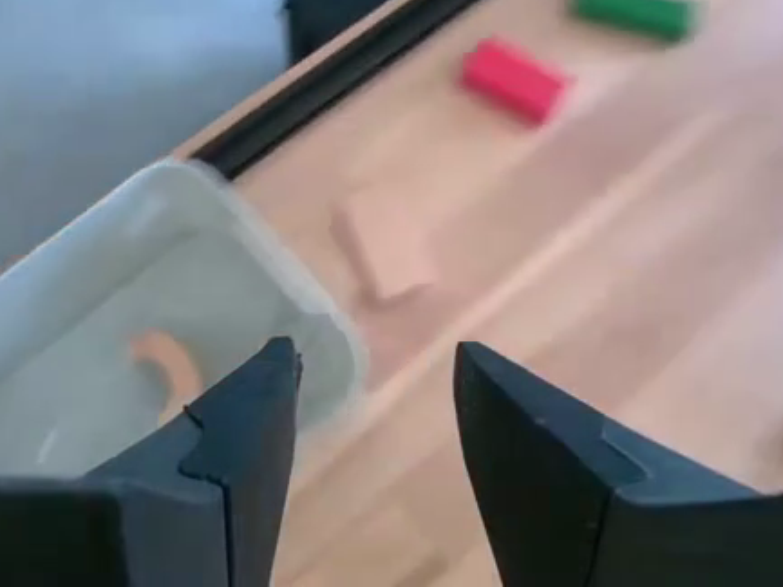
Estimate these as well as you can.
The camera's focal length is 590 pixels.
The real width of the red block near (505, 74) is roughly 33 millimetres.
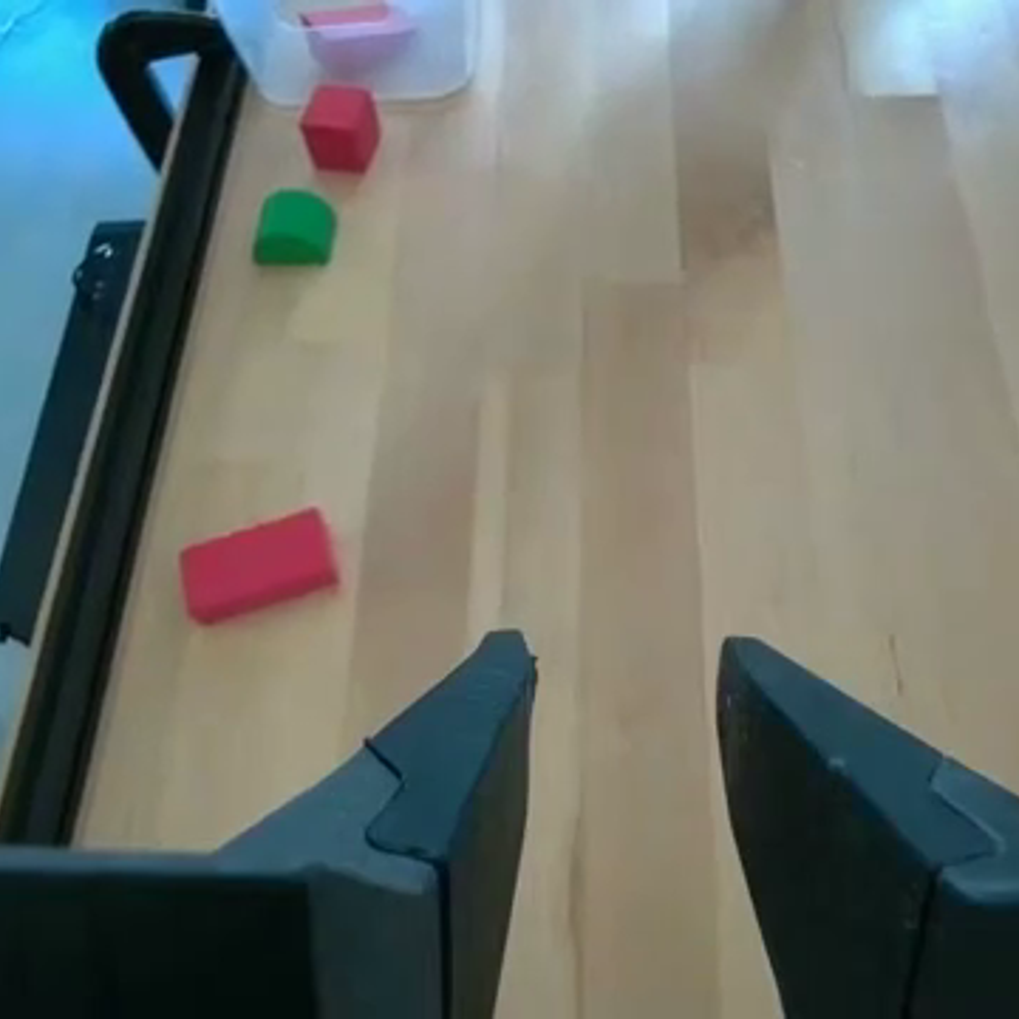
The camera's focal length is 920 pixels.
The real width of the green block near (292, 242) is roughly 37 millimetres.
